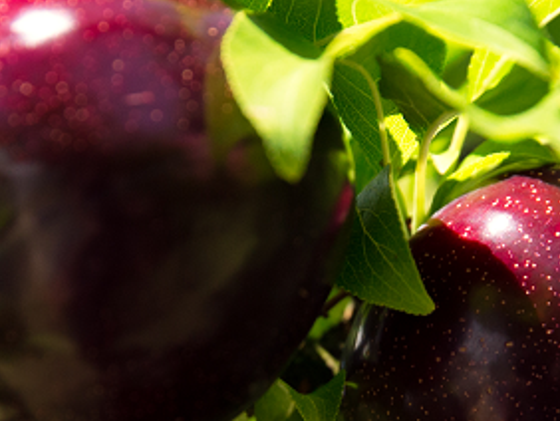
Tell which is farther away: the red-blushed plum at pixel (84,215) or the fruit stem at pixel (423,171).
The fruit stem
